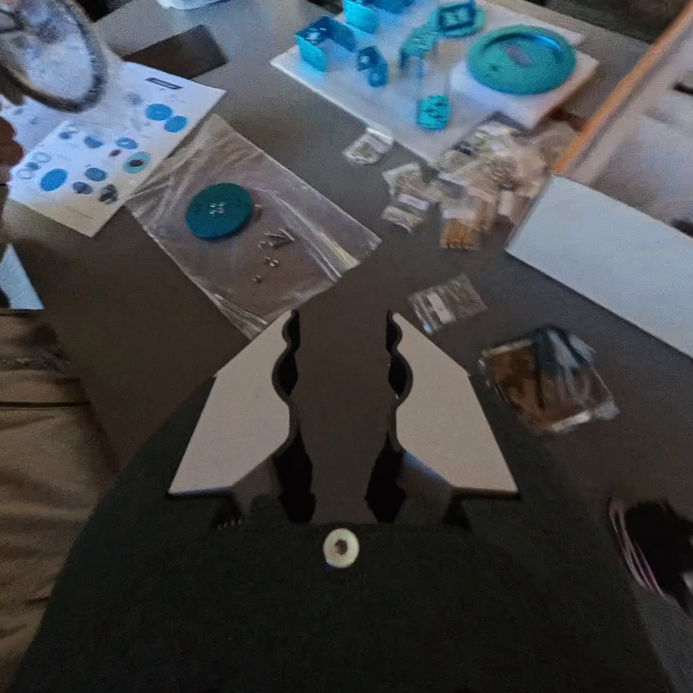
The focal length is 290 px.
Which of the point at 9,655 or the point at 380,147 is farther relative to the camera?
the point at 380,147

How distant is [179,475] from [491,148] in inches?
15.97

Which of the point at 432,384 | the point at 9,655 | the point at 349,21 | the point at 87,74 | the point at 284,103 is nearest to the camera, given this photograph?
the point at 432,384

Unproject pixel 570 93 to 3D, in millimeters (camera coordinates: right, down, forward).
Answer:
(260, -294, 341)

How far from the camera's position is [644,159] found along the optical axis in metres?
0.247

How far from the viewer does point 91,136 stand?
42.5 cm

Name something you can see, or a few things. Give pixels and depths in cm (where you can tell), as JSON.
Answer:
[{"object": "blue ring", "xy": [521, 59]}, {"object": "instruction sheet", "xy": [110, 139]}, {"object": "clear plastic bag", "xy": [299, 229]}, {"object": "blue disc", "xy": [219, 210], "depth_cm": 34.5}, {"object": "foil packet", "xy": [546, 381], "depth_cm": 22.0}]

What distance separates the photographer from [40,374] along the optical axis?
28.4cm

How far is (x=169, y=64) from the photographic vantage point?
46.6 centimetres

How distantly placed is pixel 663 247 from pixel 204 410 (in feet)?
0.934

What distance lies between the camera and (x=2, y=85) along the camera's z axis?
267 mm

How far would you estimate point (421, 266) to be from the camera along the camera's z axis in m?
0.295

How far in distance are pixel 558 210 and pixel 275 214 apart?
0.273m

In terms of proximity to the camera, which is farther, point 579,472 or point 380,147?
point 380,147

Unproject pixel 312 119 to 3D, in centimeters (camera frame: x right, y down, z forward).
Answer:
(-4.5, -29.9, 38.7)

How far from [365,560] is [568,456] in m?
0.246

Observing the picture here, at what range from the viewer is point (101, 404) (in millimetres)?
283

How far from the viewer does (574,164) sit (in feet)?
0.726
